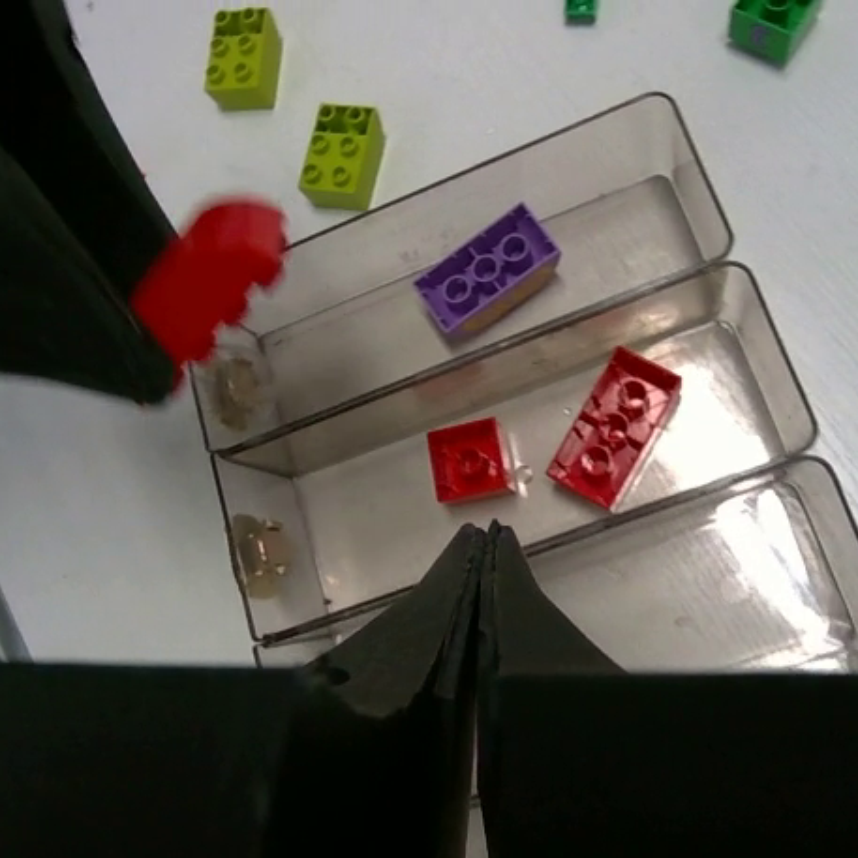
Prompt: If this picture were rotated 90 degrees clockwise, which of the purple lego at pixel (511, 258) or the yellow-green lego at pixel (245, 45) would be further left?
Response: The purple lego

Prompt: If the purple lego at pixel (511, 258) and the yellow-green lego at pixel (245, 45) exchange spots in this image, where does the yellow-green lego at pixel (245, 45) sit relative to the purple lego at pixel (511, 258), right or left?
Response: Right

Prompt: If you convert top-origin pixel y to y-up coordinates using y' = height - y, which has the smaller y', the purple lego at pixel (511, 258) or the yellow-green lego at pixel (245, 45)?
Response: The purple lego

Prompt: Which edge should a side-to-side scan start from, left or right, if the purple lego at pixel (511, 258) is meant to come after the yellow-green lego at pixel (245, 45)?
Response: Left

